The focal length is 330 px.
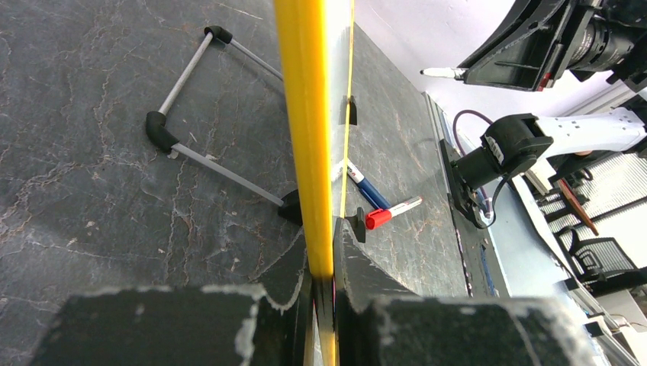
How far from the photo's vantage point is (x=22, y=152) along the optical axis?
0.476ft

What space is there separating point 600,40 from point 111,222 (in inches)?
18.56

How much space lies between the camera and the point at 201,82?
25.3cm

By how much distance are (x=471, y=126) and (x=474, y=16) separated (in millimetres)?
287

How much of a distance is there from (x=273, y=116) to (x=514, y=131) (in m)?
0.40

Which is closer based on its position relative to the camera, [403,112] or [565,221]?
[403,112]

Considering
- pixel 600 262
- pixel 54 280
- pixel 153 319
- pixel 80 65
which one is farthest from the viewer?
pixel 600 262

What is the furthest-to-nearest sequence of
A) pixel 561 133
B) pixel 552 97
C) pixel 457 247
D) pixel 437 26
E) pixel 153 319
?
pixel 552 97, pixel 437 26, pixel 561 133, pixel 457 247, pixel 153 319

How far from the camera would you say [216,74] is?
0.888 feet

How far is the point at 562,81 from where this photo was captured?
797 mm

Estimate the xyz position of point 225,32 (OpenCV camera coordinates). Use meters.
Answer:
(-0.094, -0.138, 0.297)

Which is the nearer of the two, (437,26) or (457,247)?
(457,247)

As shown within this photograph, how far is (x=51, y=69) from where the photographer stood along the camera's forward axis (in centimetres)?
17.4

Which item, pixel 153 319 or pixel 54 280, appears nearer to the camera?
pixel 153 319

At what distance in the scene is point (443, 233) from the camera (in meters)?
0.44

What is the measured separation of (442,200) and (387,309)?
493 millimetres

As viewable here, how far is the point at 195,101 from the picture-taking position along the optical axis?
0.24 metres

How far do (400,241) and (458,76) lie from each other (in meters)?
0.18

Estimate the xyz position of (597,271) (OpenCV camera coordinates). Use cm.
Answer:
(266.1, 85.7, 323.9)

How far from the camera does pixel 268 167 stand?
25.8 cm

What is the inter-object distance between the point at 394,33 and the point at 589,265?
3.73 m

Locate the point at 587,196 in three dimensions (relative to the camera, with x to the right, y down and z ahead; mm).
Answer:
(2716, 124, 3434)

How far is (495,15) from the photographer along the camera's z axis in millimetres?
692
